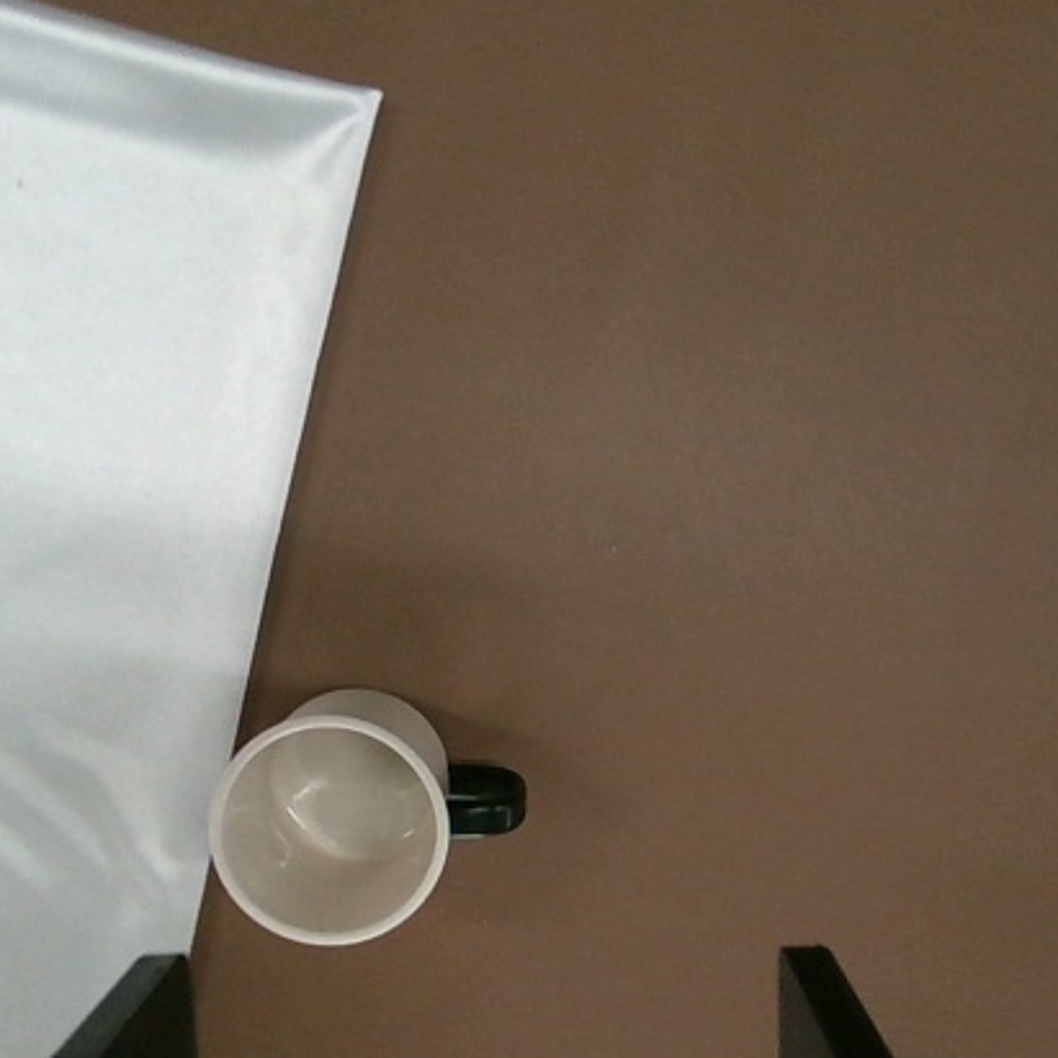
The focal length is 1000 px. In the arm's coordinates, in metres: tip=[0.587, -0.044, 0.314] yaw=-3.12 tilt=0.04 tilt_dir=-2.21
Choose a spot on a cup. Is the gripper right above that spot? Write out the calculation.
Cup: pixel (338, 809)
Where the gripper would land: (510, 670)
Error right in the picture: about -0.083 m
Error up in the picture: about -0.065 m
Picture right, in the arm's axes = (cos(yaw), sin(yaw)) = (cos(-3.12), sin(-3.12)) = (-1.000, -0.022)
Picture up, in the arm's axes = (-sin(yaw), cos(yaw)) = (0.022, -1.000)
Move = error right * picture right + error up * picture up = -0.083 * (-1.000, -0.022) + (-0.065) * (0.022, -1.000) = (0.082, 0.067) m
Target = tip + move = (0.587, -0.044) + (0.082, 0.067) = (0.669, 0.023) m
Distance to move = sqrt(0.082^2 + 0.067^2) = 0.106 m
Lined up (within 0.02 m)? 0.106 >= 0.02, so no
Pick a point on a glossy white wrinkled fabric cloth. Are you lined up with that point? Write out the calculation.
Glossy white wrinkled fabric cloth: pixel (37, 238)
Where the gripper would land: (510, 670)
Error right in the picture: about -0.213 m
Error up in the picture: about 0.203 m
Picture right, in the arm's axes = (cos(yaw), sin(yaw)) = (cos(-3.12), sin(-3.12)) = (-1.000, -0.022)
Picture up, in the arm's axes = (-sin(yaw), cos(yaw)) = (0.022, -1.000)
Move = error right * picture right + error up * picture up = -0.213 * (-1.000, -0.022) + 0.203 * (0.022, -1.000) = (0.217, -0.198) m
Target = tip + move = (0.587, -0.044) + (0.217, -0.198) = (0.804, -0.242) m
Distance to move = sqrt(0.217^2 + (-0.198)^2) = 0.294 m
Lined up (within 0.02 m)? 0.294 >= 0.02, so no
